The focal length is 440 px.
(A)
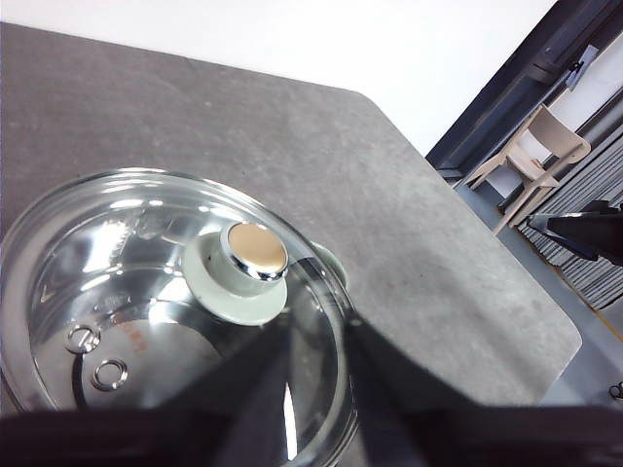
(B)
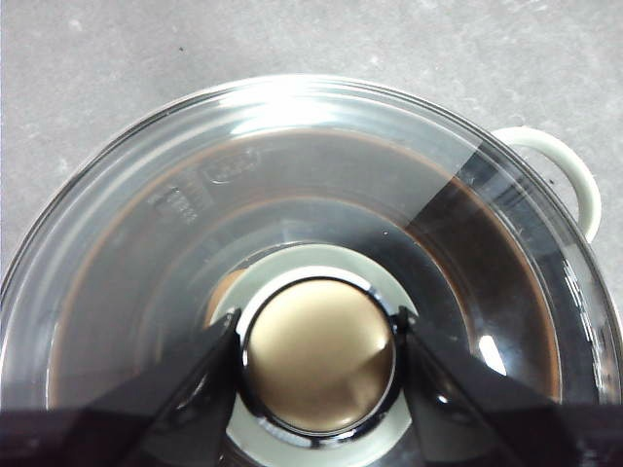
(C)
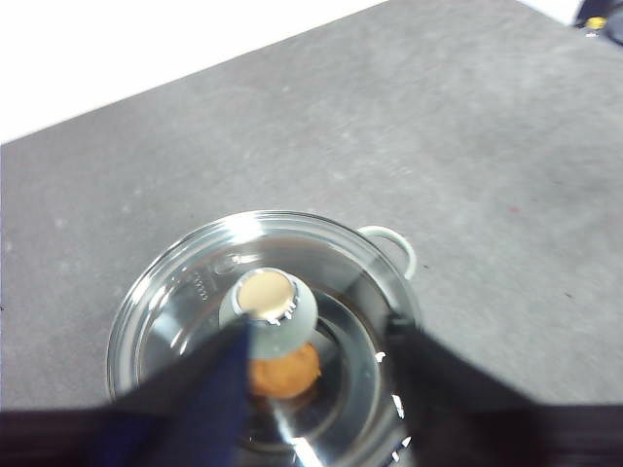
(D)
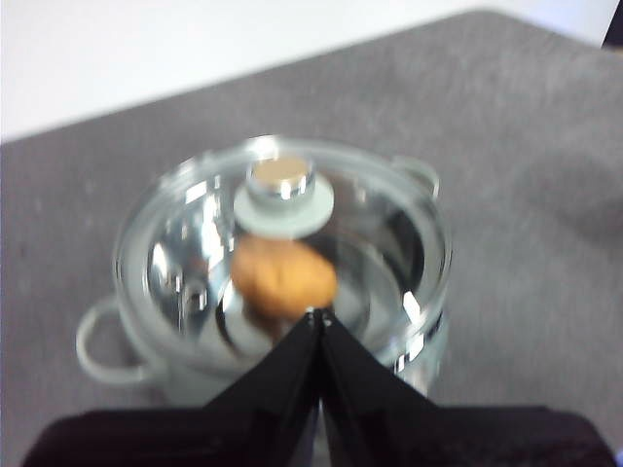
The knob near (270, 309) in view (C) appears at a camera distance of 294 mm.
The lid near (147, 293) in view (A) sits 320 mm from the camera.
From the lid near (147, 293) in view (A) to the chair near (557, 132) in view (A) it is 3052 mm.
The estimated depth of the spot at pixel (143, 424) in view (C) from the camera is 66 mm.
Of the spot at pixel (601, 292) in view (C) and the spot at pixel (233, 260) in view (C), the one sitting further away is the spot at pixel (601, 292) in view (C).
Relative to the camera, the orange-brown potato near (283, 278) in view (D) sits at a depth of 342 mm.
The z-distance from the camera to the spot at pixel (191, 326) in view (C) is 389 mm.
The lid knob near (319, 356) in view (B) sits 107 mm from the camera.
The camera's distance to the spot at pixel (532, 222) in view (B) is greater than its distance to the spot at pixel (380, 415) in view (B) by 60 mm.
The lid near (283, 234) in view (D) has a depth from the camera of 286 mm.
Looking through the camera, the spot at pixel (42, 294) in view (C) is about 520 mm away.
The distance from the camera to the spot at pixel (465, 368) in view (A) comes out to 616 mm.
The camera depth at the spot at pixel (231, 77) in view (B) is 357 mm.
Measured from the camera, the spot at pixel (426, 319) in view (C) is 500 mm away.
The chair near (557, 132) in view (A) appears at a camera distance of 2808 mm.
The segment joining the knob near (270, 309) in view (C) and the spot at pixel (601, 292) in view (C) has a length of 428 mm.
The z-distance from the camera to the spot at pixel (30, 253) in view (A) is 259 mm.
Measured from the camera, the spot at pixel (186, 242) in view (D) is 368 mm away.
